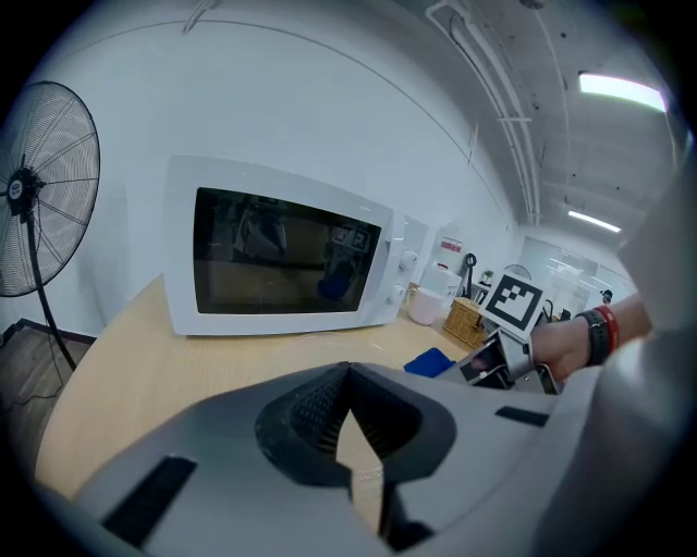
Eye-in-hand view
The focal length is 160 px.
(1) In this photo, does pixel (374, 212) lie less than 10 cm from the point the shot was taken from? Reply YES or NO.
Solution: NO
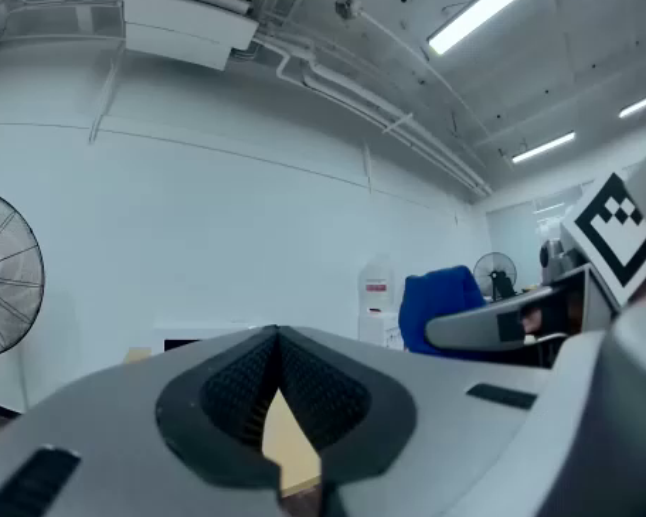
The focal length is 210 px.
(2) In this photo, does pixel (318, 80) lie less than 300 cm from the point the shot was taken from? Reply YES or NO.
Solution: YES
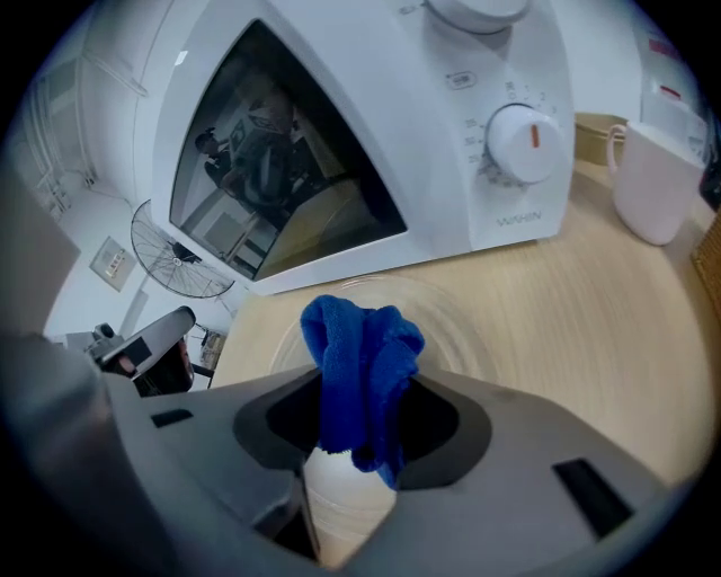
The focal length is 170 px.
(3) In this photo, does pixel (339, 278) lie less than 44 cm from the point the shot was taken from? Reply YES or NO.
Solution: YES
